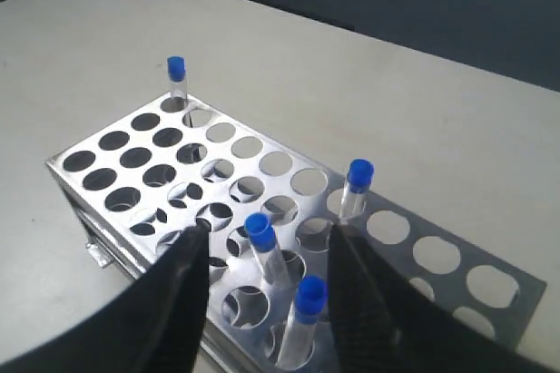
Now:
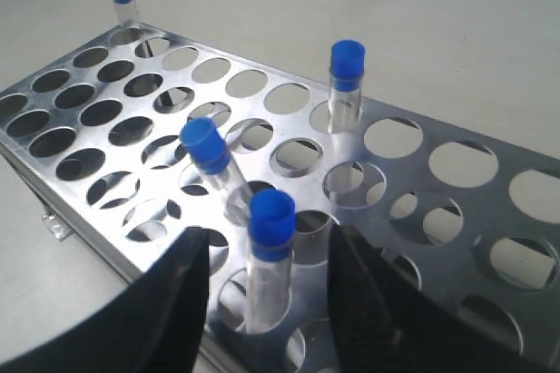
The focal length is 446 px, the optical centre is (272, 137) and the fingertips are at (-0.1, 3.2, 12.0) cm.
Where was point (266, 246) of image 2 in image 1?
[304, 314]
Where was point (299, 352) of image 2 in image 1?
out of view
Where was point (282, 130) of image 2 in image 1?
[305, 209]
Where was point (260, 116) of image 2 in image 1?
[288, 195]
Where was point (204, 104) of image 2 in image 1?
[242, 178]
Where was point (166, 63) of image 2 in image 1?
[209, 135]
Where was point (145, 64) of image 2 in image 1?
[192, 134]
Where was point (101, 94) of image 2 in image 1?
[157, 158]
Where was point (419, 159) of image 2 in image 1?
[406, 247]
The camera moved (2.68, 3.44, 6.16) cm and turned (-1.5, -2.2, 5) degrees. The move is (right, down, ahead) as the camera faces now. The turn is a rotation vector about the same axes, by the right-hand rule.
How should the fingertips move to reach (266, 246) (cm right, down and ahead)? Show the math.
In image 1: (304, 314)
Lens distortion: small
Corrected for the turn = (304, 314) rotated by (1.5, 2.2, -5) degrees = (336, 297)
Shift in x = 336 − 266 = 70 px
Pixels from centre = 336 − 272 = 64 px
Depth = (focal length × move right − pixels from centre × move ahead) / shift = (446 × 2.68 − 64 × 6.16) / 70 = (1195.28 − 394.24) / 70 = 801.04 / 70 = 11.4 cm
Right of the camera = (x − centre x) × depth / focal length = (266 − 272) × 11.4 / 446 = -0.2 cm
Down from the camera = (y − centre y) × depth / focal length = (246 − 137) × 11.4 / 446 = 2.8 cm
From the fingertips = (right, down, depth) − fingertips = (-0.2, 2.8, 11.4) − (-0.1, 3.2, 12.0) = (-0.1, -0.4, -0.6) cm
Between the fingers? yes
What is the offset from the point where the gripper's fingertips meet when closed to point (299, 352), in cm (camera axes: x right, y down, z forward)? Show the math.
In image 1: out of view, so can't triangulate
Estimated depth ≈ 12.2 cm
Right of the camera = (x − centre x) × depth / focal length = (299 − 272) × 12.2 / 446 = 0.7 cm
Down from the camera = (y − centre y) × depth / focal length = (352 − 137) × 12.2 / 446 = 5.9 cm
From the fingertips = (right, down, depth) − fingertips = (0.7, 5.9, 12.2) − (-0.1, 3.2, 12.0) = (0.8, 2.7, 0.2) cm
Between the fingers? no
